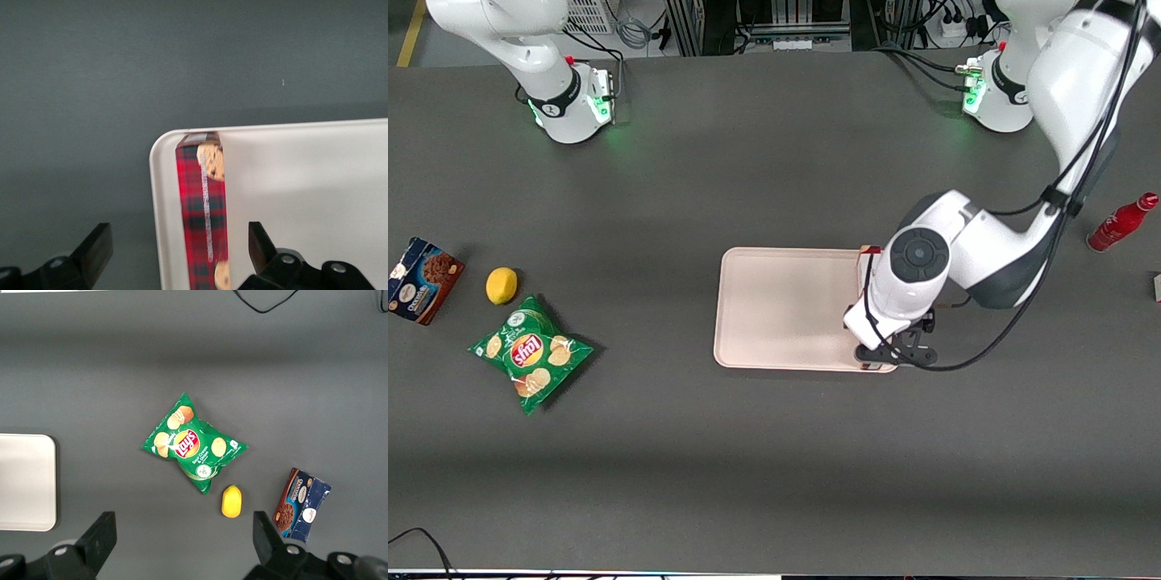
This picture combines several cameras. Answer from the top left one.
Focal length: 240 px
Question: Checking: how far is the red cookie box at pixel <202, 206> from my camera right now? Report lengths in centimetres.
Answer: 18.9 cm.

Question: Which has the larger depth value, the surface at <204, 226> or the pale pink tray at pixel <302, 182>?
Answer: The pale pink tray at pixel <302, 182>.

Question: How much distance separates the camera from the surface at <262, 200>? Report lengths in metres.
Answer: 0.266 m.

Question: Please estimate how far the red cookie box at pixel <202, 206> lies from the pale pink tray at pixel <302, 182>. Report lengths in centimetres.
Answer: 13.6 cm.

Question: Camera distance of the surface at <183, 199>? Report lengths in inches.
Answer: 7.5 in.

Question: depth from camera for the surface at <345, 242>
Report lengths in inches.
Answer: 10.6 in.

